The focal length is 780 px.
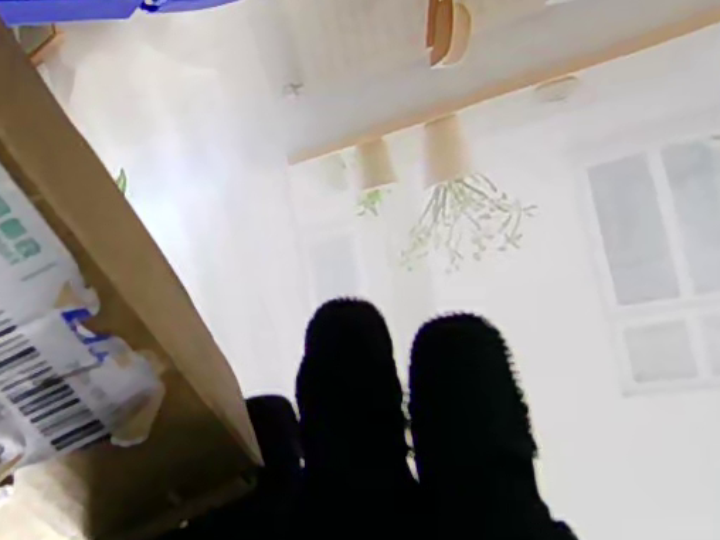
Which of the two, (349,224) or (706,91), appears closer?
(706,91)

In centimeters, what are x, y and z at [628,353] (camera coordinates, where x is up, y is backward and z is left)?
(-5.2, -54.3, -16.5)

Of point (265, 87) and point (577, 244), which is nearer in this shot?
point (577, 244)

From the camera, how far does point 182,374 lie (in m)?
0.122

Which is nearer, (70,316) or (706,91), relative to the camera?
(70,316)

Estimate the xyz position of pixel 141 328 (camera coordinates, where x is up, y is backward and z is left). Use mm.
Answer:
(-9, -113, 33)

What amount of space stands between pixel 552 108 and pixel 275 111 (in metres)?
0.229

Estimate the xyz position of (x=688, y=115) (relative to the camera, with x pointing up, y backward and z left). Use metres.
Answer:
(0.098, -0.533, -0.199)

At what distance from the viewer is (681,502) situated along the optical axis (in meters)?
0.526

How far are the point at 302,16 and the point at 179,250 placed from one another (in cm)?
23.7

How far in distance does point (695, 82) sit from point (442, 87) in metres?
0.166

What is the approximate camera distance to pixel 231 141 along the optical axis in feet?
2.250

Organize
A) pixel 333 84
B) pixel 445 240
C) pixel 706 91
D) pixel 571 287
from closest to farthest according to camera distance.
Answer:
pixel 706 91
pixel 571 287
pixel 445 240
pixel 333 84

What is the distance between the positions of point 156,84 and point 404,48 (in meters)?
0.217

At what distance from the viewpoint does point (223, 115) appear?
0.678m

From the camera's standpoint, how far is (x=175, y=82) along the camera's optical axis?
26.20 inches

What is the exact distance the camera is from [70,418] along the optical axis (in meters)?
0.116

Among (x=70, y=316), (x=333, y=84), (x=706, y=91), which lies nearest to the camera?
(x=70, y=316)

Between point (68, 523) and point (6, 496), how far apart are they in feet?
0.044

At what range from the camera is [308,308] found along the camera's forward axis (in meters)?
0.658

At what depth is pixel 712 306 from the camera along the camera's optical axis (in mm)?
522

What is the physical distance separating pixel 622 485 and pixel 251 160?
1.238ft

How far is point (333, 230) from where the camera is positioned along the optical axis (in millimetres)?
650
